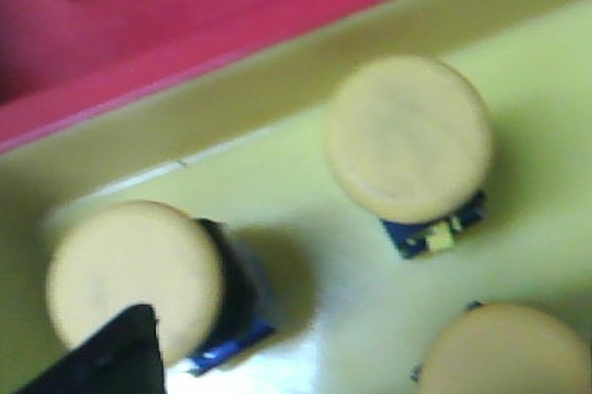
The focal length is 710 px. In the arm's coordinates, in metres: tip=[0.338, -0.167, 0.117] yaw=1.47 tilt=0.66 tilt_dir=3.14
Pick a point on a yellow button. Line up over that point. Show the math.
Yellow button: at (409, 126)
Going straight down, the gripper lands at: (414, 362)
Offset right in the image ~ 0.004 m
Offset up in the image ~ 0.049 m
Image right, in the arm's axes = (cos(yaw), sin(yaw)) = (cos(1.47), sin(1.47)) = (0.101, 0.995)
Image up, in the arm's axes = (-sin(yaw), cos(yaw)) = (-0.995, 0.101)
Move = offset right * image right + offset up * image up = 0.004 * (0.101, 0.995) + 0.049 * (-0.995, 0.101) = (-0.048, 0.009) m
New position = tip + move = (0.338, -0.167) + (-0.048, 0.009) = (0.290, -0.158) m
Distance to move = sqrt((-0.048)**2 + 0.009**2) = 0.049 m
Lined up to begin with (within 0.02 m)? 0.049 >= 0.02, so no
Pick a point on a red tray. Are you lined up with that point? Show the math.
Red tray: at (18, 64)
Going straight down, the gripper lands at: (414, 362)
Offset right in the image ~ -0.136 m
Offset up in the image ~ 0.103 m
Image right, in the arm's axes = (cos(yaw), sin(yaw)) = (cos(1.47), sin(1.47)) = (0.101, 0.995)
Image up, in the arm's axes = (-sin(yaw), cos(yaw)) = (-0.995, 0.101)
Move = offset right * image right + offset up * image up = -0.136 * (0.101, 0.995) + 0.103 * (-0.995, 0.101) = (-0.116, -0.125) m
New position = tip + move = (0.338, -0.167) + (-0.116, -0.125) = (0.222, -0.292) m
Distance to move = sqrt((-0.116)**2 + (-0.125)**2) = 0.171 m
Lined up (within 0.02 m)? 0.171 >= 0.02, so no
